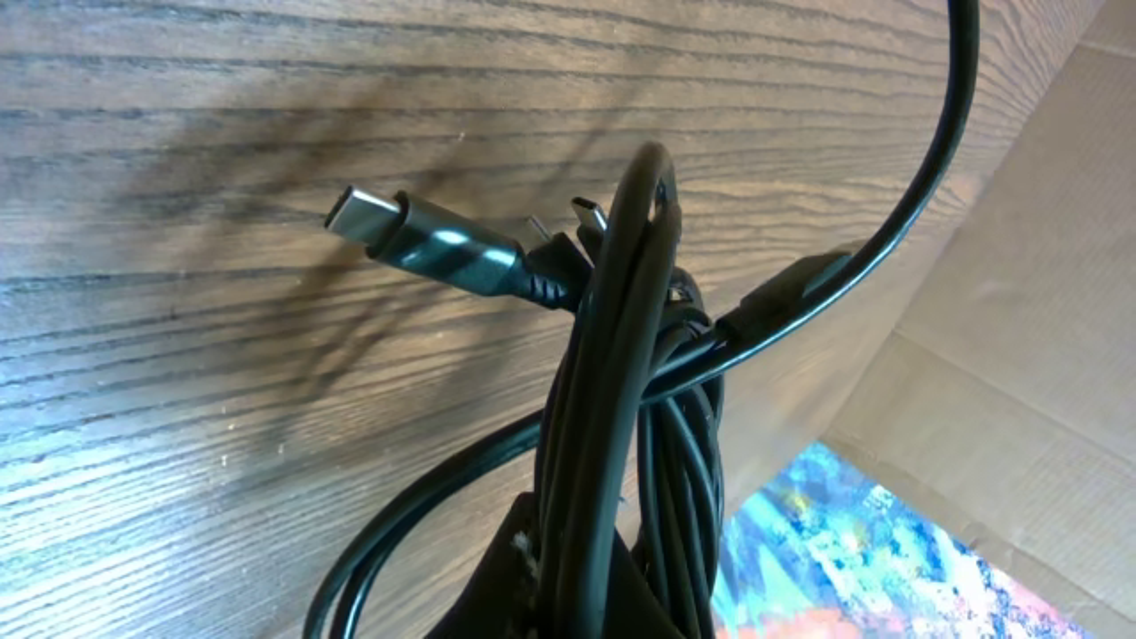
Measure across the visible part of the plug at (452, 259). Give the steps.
Real size ≈ 1.2 cm
Edge pixels: (444, 283), (467, 219)
Apparent size = √((467 − 444)² + (283 − 219)²) = 68 px
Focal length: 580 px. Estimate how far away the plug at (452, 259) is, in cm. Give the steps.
Distance from the camera = focal length × real size / apparent size = 580 × 1.2 / 68 = 10.2 cm
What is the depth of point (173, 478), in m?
0.12
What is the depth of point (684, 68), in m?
0.17
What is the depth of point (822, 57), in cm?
23.0
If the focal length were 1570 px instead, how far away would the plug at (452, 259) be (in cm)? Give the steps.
Distance from the camera = focal length × real size / apparent size = 1570 × 1.2 / 68 = 27.7 cm
